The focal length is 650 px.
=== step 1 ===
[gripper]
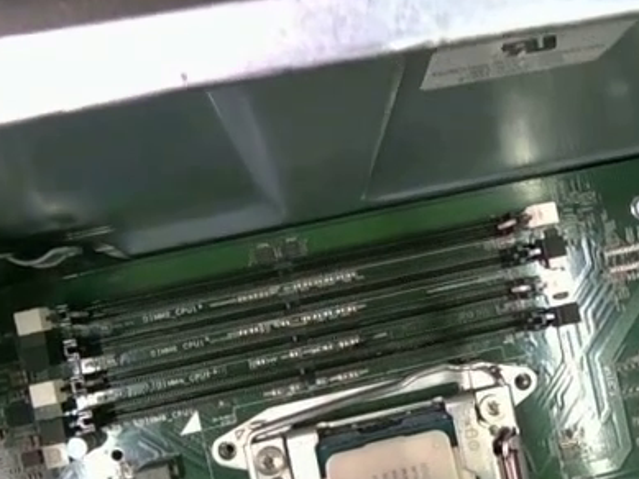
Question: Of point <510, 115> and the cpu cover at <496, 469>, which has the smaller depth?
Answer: point <510, 115>

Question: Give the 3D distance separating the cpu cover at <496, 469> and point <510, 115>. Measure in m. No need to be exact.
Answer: 0.11

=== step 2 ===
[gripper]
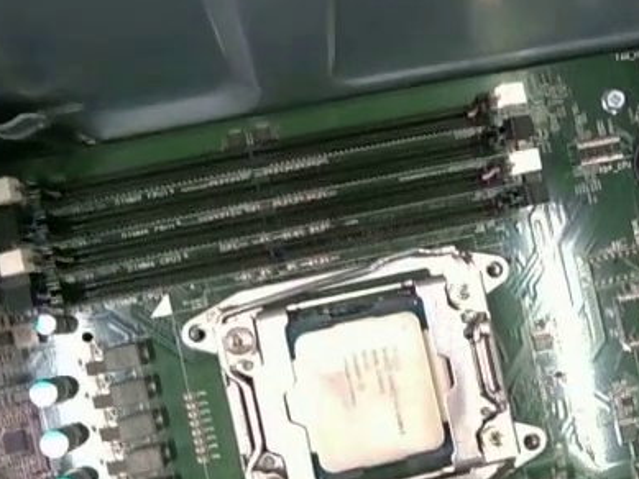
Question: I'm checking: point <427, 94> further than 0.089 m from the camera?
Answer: Yes.

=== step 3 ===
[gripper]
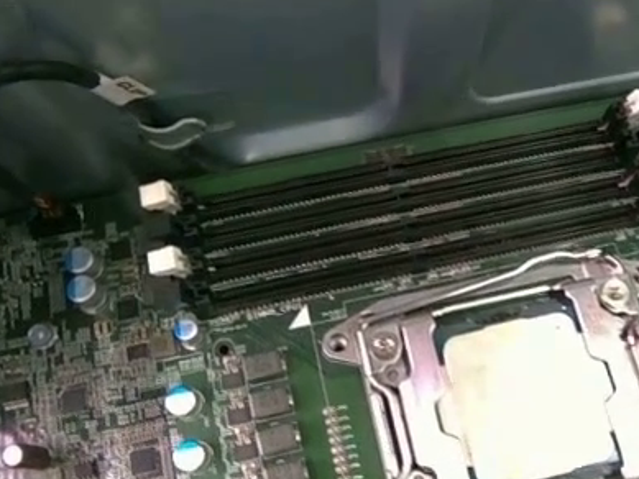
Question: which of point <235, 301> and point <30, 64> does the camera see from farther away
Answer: point <235, 301>

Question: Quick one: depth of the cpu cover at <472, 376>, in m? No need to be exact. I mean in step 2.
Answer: 0.19

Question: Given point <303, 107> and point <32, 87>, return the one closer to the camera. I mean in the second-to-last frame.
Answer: point <32, 87>

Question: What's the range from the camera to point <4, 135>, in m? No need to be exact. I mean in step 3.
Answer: 0.18

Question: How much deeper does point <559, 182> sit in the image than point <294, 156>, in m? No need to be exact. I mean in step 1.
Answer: 0.07

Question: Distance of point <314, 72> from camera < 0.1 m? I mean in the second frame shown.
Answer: No.

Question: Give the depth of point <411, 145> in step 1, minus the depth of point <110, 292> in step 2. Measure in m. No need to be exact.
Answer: -0.06

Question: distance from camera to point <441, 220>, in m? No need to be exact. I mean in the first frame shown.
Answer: 0.20

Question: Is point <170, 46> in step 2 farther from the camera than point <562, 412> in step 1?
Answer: No.

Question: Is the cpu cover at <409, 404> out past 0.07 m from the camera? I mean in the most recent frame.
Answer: Yes.

